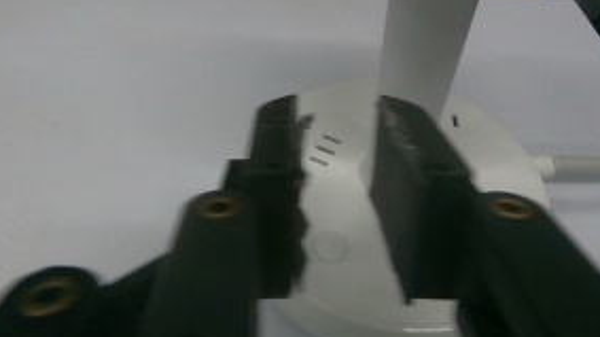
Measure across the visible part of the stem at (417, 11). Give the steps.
True span ≈ 2.2 cm
Opposite edges: (388, 2), (469, 27)
Span in the image = √((469 - 388)² + (27 - 2)²) = 85 px
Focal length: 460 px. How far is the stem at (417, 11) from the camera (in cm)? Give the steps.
Distance from the camera = focal length · true span / span in the image = 460 · 2.2 / 85 = 11.9 cm
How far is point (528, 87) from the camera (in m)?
0.255
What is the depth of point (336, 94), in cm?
20.5
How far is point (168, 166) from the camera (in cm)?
21.8
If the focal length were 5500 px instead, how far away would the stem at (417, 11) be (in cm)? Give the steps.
Distance from the camera = focal length · true span / span in the image = 5500 · 2.2 / 85 = 142.4 cm
